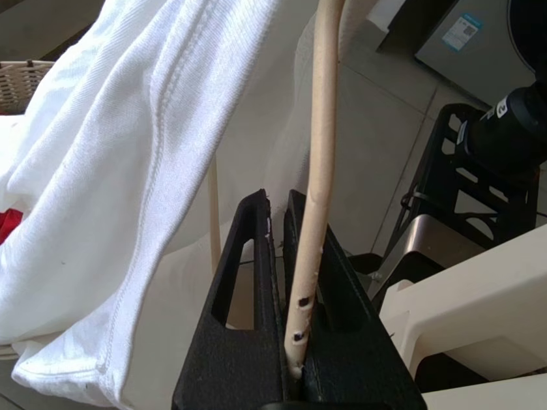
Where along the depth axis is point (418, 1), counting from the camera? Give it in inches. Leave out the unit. 59.5
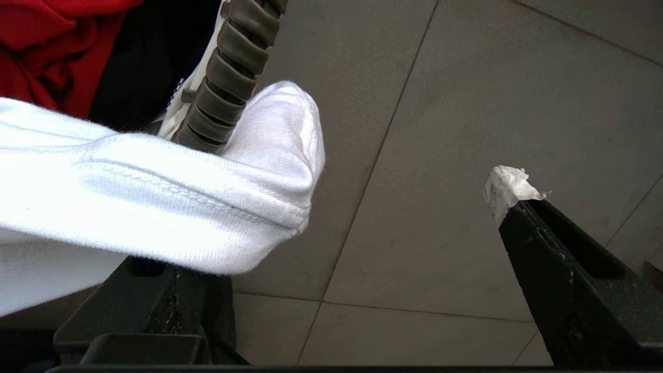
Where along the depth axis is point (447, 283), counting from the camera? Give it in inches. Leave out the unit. 28.6
